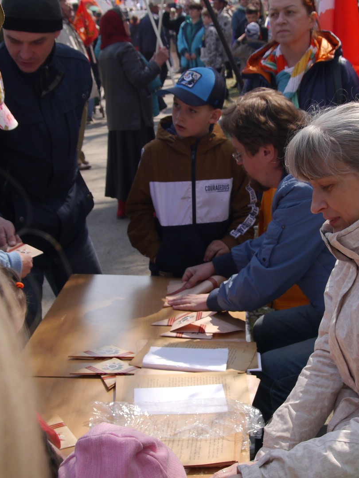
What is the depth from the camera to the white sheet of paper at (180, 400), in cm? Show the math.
Opposite edges: (134, 402), (225, 398)
Physical size across the view ≈ 28.6 cm
Size in pixels = √((225 - 134)² + (402 - 398)²) = 91 px
Focal length ≈ 620 px
Distance = focal length · physical size / size in pixels = 620 · 28.6 / 91 = 194.9 cm
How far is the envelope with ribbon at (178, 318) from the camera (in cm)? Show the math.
Opposite edges: (152, 325), (216, 312)
Physical size across the view ≈ 26.6 cm
Size in pixels = √((216 - 152)² + (325 - 312)²) = 65 px
Distance = focal length · physical size / size in pixels = 620 · 26.6 / 65 = 253.7 cm
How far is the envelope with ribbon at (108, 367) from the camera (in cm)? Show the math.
Opposite edges: (71, 371), (134, 371)
Physical size across the view ≈ 21.8 cm
Size in pixels = 134 - 71 = 63 px
Distance = focal length · physical size / size in pixels = 620 · 21.8 / 63 = 214.5 cm
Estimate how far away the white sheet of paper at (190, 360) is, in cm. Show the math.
Opposite edges: (143, 358), (227, 360)
Physical size across the view ≈ 29.7 cm
Size in pixels = √((227 - 143)² + (360 - 358)²) = 84 px
Distance = focal length · physical size / size in pixels = 620 · 29.7 / 84 = 219.2 cm
